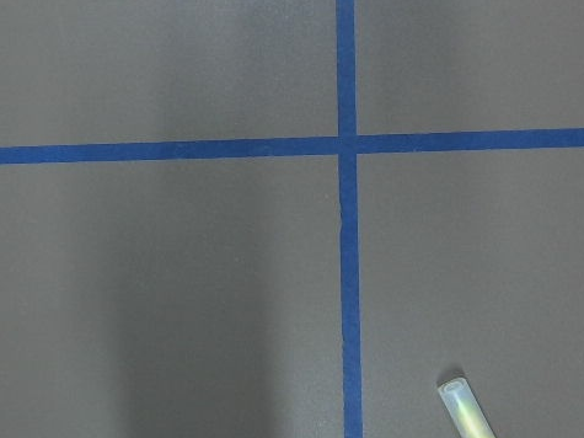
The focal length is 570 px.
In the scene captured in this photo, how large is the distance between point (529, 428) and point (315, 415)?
11.3 cm

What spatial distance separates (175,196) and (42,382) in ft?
0.44

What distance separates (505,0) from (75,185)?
0.847 ft

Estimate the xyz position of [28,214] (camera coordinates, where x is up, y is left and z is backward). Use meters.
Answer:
(0.002, 0.152, -0.320)

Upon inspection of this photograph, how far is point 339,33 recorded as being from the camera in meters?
0.31

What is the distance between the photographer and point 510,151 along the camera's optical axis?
1.016 ft

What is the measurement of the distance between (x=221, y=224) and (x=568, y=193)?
186 mm

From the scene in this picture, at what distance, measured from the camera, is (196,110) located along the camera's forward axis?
1.030 feet

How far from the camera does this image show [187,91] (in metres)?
0.31

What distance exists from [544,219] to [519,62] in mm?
85

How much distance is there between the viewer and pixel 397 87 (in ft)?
1.02

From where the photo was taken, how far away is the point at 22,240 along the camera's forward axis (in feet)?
1.05

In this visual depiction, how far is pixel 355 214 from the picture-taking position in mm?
314

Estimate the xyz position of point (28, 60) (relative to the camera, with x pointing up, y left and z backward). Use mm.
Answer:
(92, 152, -316)

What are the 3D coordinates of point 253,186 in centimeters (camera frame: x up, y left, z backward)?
(1.8, 2.1, -31.5)

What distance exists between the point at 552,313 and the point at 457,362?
2.21 inches

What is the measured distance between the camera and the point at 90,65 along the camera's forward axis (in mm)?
315

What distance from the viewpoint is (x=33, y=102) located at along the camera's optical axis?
31.7 centimetres
